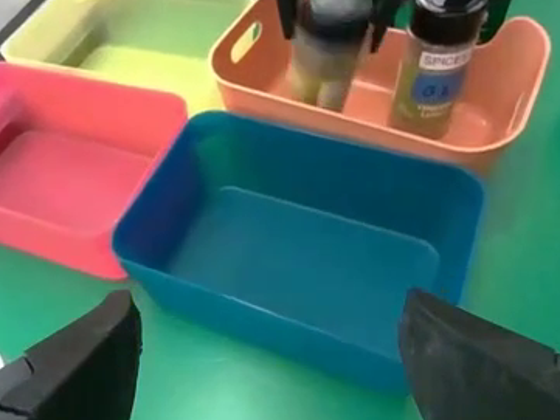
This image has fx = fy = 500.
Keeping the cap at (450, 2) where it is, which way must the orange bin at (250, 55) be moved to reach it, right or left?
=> right
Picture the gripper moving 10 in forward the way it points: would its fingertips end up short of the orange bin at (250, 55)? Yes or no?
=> yes
